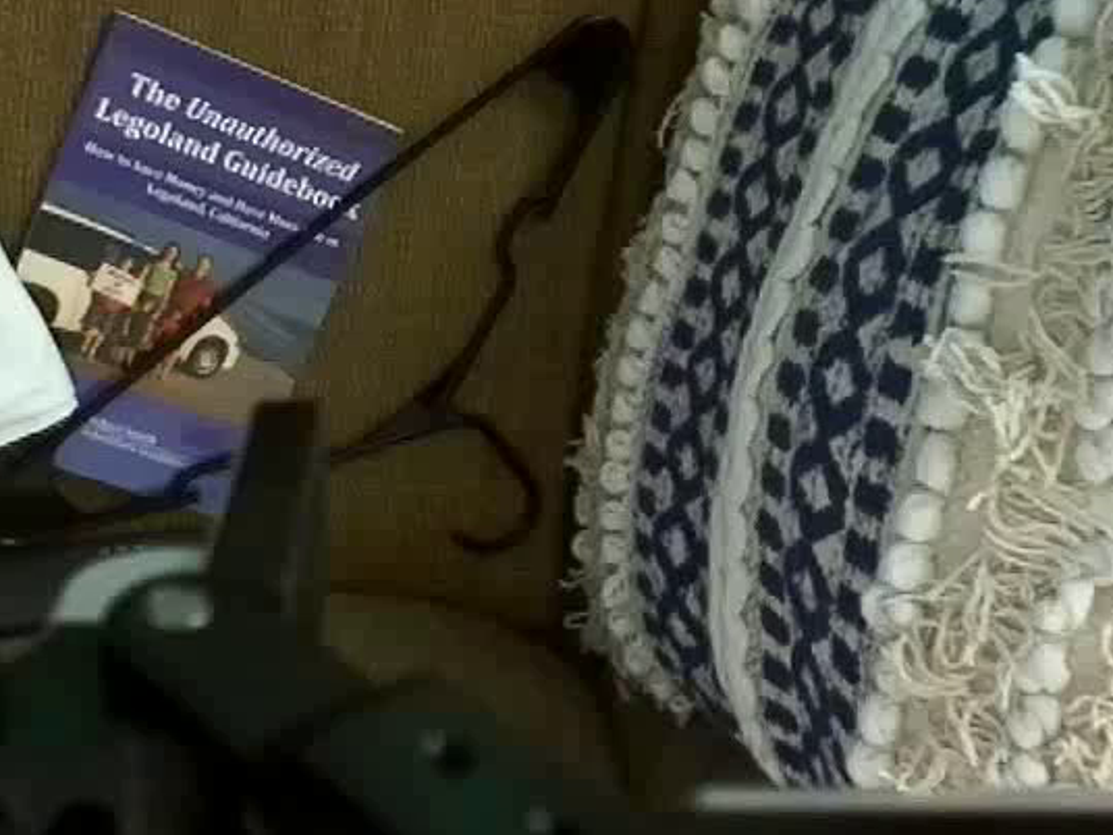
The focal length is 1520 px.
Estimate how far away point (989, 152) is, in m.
0.55
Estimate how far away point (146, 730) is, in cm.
11.0
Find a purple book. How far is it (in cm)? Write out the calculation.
Location: (212, 154)
Opposite edges: (100, 482), (256, 68)
Span in pixels = √((256 − 100)² + (482 − 68)²) = 442 px
True span ≈ 23.0 cm
Depth = focal length × true span ÷ span in pixels = 1520 × 23.0 ÷ 442 = 79.1 cm
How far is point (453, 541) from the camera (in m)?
0.85
